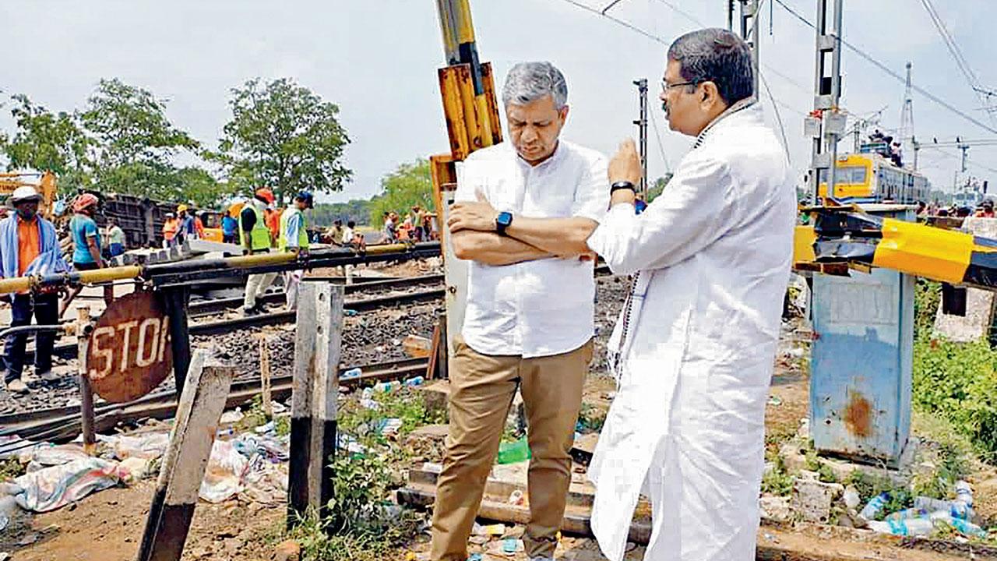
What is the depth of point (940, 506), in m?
3.902
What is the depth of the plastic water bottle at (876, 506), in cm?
395.5
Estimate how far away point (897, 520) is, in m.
3.668
